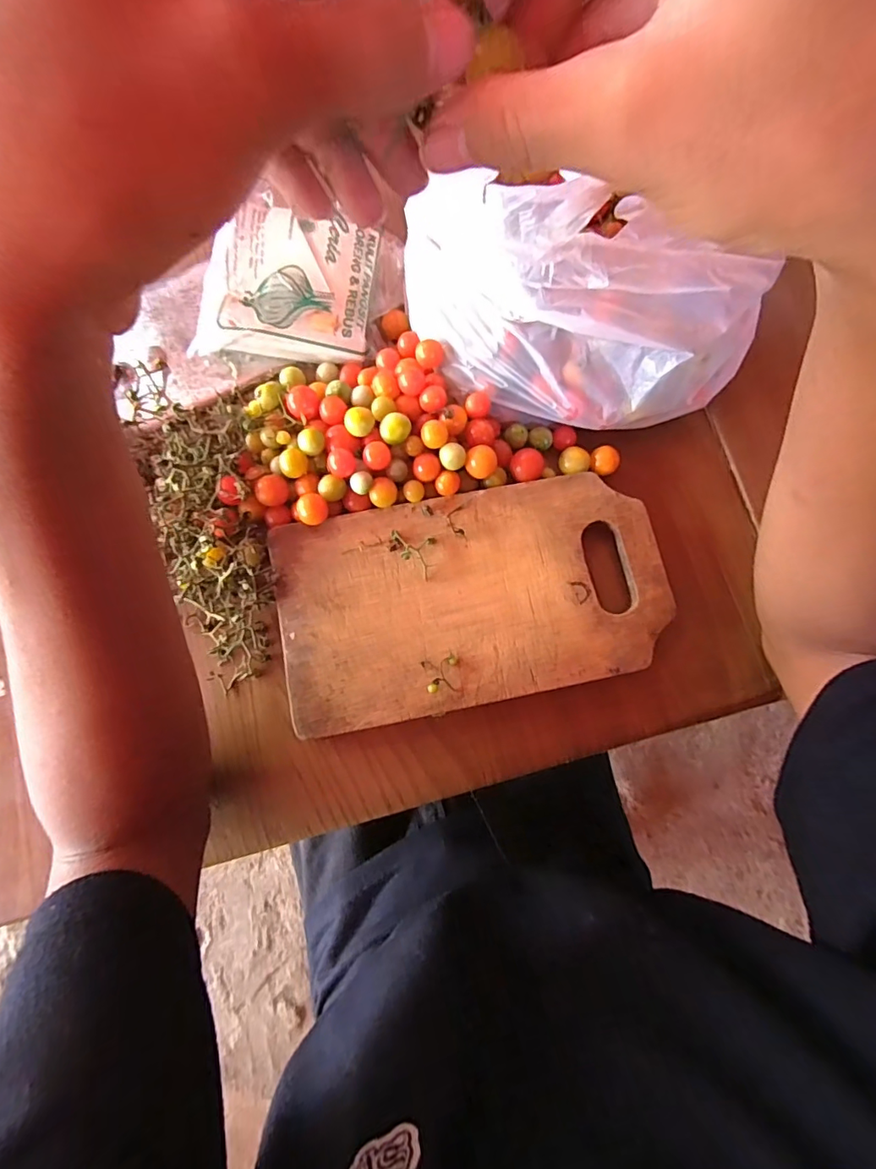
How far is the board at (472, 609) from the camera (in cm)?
32.6
